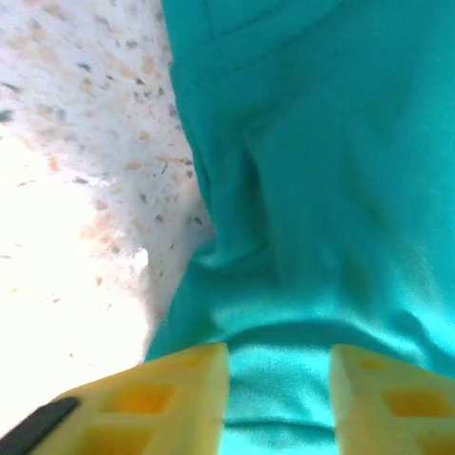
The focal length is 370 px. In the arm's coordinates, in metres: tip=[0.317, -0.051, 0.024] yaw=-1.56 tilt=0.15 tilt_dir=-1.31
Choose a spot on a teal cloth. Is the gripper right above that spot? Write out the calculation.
Teal cloth: at (384, 144)
Where the gripper would land: (274, 336)
Gap right in the picture ≈ 0.026 m
Gap up in the picture ≈ 0.052 m
Picture right, in the arm's axes = (cos(yaw), sin(yaw)) = (cos(-1.56), sin(-1.56)) = (0.011, -1.000)
Picture up, in the arm's axes = (-sin(yaw), cos(yaw)) = (1.000, 0.011)
Move = gap right * picture right + gap up * picture up = 0.026 * (0.011, -1.000) + 0.052 * (1.000, 0.011) = (0.052, -0.025) m
Target = tip + move = (0.317, -0.051) + (0.052, -0.025) = (0.369, -0.076) m
Distance to move = sqrt(0.052^2 + (-0.025)^2) = 0.058 m
Lined up (within 0.02 m)? 0.058 >= 0.02, so no
